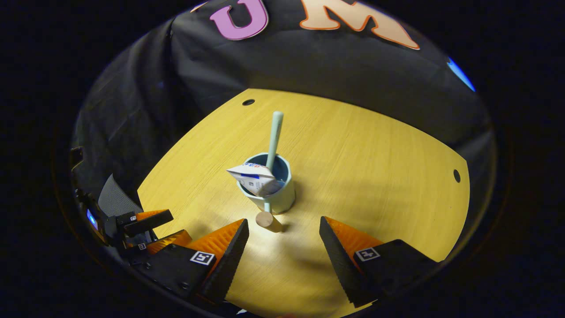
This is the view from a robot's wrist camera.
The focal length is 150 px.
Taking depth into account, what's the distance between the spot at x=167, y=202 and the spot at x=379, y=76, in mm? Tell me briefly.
roughly 757 mm
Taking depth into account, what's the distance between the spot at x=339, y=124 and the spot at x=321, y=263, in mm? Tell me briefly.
roughly 387 mm
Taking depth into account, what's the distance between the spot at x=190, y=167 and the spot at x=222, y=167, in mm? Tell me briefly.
roughly 113 mm
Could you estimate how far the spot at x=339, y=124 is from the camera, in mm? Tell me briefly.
372 mm from the camera.
